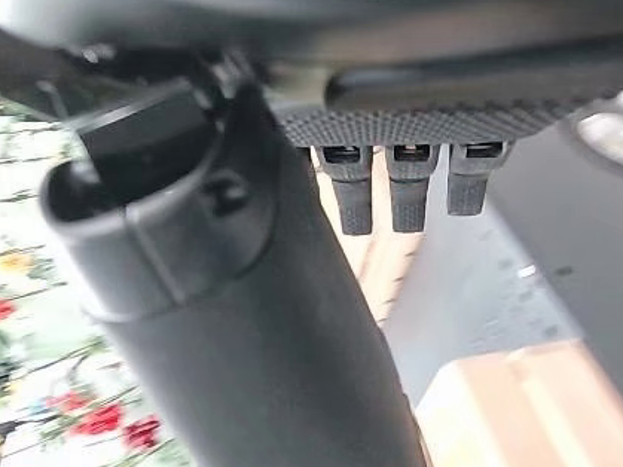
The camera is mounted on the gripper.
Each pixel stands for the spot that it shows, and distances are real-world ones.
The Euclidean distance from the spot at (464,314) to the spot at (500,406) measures 24.7 cm.
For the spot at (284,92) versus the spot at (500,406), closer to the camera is the spot at (284,92).
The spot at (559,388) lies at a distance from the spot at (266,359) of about 38.1 cm.
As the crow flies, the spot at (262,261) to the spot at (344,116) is 2.9 cm.
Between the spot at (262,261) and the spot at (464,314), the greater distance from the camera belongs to the spot at (464,314).
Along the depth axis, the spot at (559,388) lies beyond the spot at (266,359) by 29.1 cm.
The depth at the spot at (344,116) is 7.2 cm.
